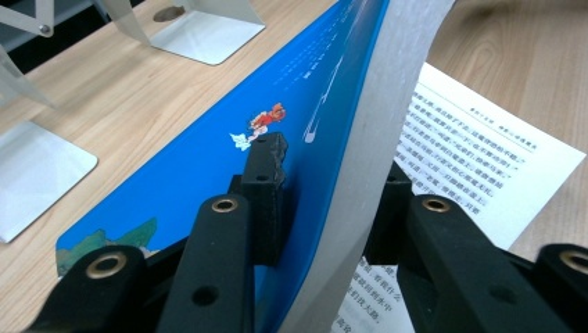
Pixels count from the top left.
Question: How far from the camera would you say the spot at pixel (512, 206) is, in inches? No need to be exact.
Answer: 7

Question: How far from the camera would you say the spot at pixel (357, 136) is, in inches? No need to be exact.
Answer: 3

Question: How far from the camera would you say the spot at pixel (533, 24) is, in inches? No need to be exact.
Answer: 11

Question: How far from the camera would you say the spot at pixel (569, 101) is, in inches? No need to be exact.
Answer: 8

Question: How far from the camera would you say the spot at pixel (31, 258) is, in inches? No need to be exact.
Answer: 8

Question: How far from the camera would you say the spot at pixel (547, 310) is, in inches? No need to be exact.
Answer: 2

